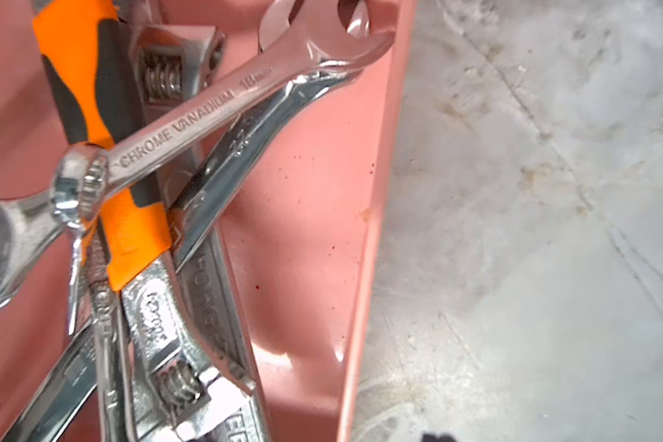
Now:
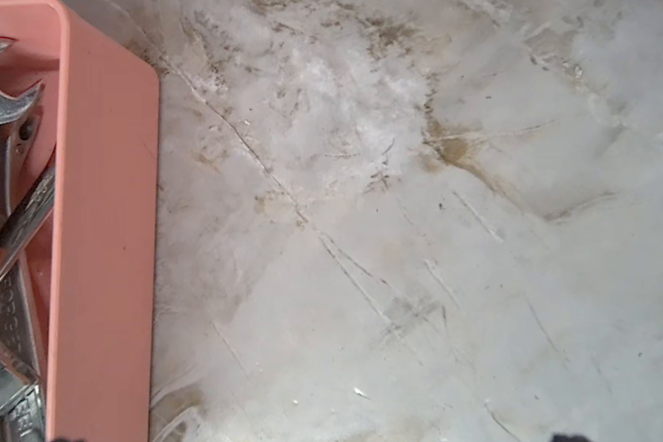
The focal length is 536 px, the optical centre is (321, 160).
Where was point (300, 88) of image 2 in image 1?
[610, 30]
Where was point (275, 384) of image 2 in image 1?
[519, 391]
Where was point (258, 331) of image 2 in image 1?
[505, 331]
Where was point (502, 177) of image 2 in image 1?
out of view
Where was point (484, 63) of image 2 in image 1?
out of view
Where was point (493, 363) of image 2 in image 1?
out of view
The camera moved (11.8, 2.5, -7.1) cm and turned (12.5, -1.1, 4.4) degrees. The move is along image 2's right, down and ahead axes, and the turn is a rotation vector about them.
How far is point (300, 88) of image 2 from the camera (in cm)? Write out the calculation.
Same point in image 1: (610, 30)
Lens distortion: small, but non-square pixels can throw off triangulation
Estimated depth ≈ 27.2 cm
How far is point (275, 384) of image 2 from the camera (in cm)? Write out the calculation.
Same point in image 1: (519, 391)
Lens distortion: small, but non-square pixels can throw off triangulation
Estimated depth ≈ 26.9 cm
